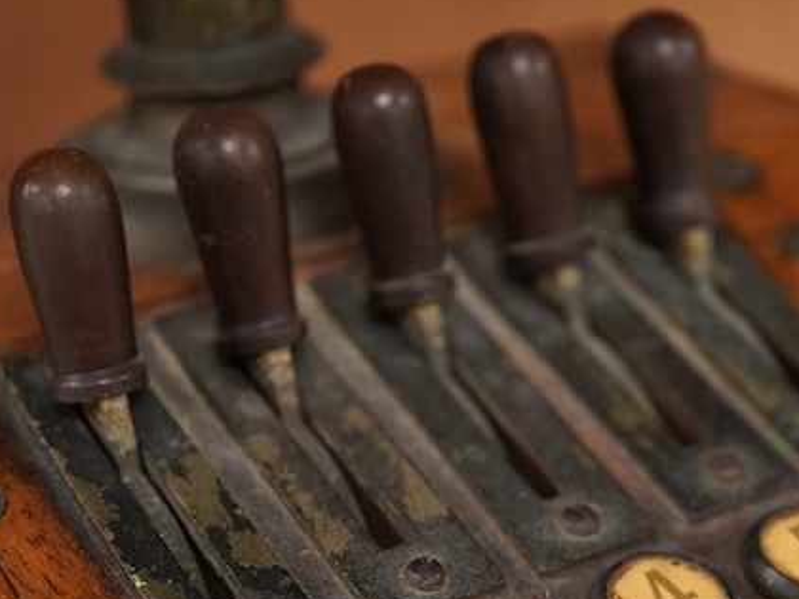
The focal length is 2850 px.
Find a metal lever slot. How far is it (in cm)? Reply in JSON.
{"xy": [653, 377], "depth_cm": 41.5}
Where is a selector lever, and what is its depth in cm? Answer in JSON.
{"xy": [90, 316], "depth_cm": 37.6}
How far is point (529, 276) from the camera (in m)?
0.424
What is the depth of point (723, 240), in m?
0.440
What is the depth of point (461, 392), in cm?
40.7
